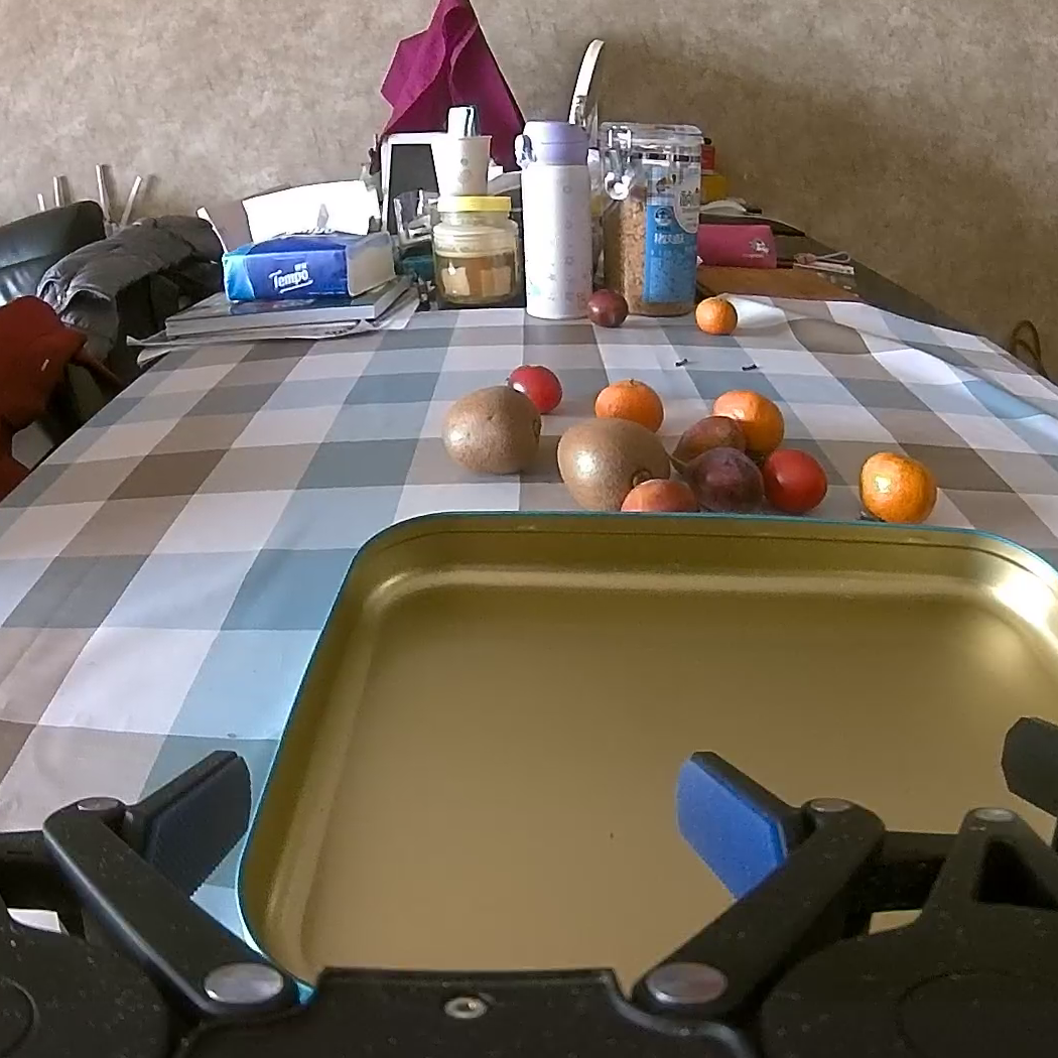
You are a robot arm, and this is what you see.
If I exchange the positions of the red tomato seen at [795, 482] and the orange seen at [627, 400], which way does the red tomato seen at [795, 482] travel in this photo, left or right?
Left
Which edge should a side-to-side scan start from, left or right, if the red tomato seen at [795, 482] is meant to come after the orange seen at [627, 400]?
Left
